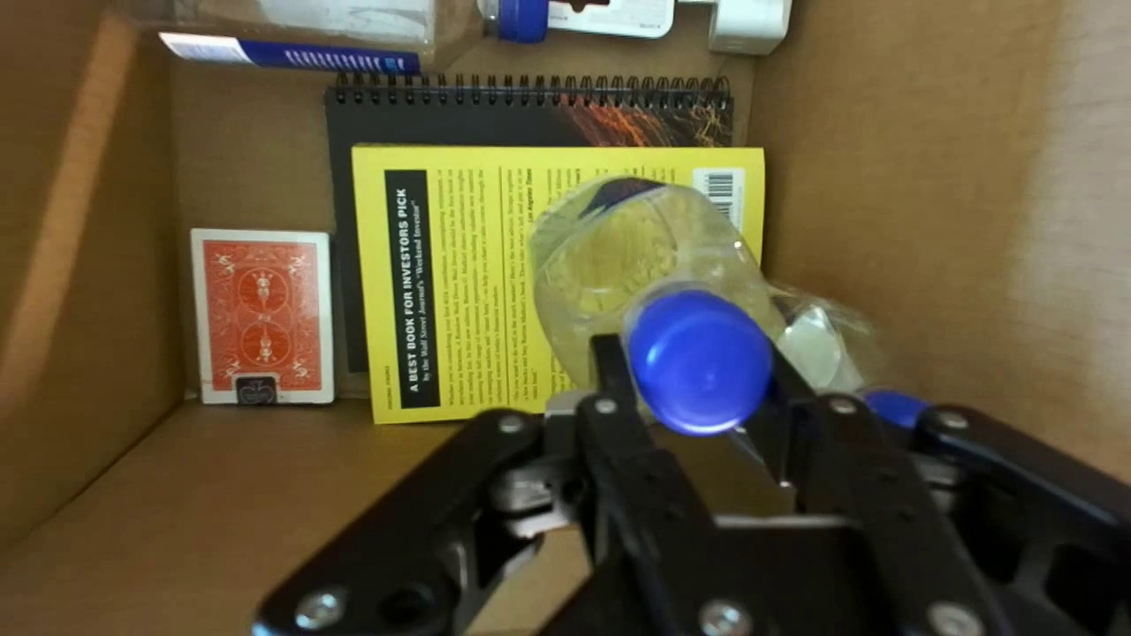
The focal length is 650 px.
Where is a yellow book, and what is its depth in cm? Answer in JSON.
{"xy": [468, 354], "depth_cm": 33.3}
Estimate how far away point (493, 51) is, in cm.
34.0
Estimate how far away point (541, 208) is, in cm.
32.3
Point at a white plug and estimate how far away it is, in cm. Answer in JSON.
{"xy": [749, 26], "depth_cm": 31.3}
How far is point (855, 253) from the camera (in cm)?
28.2
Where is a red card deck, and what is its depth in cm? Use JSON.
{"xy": [262, 316], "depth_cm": 33.4}
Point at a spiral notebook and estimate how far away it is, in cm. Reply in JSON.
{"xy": [496, 119], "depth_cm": 34.1}
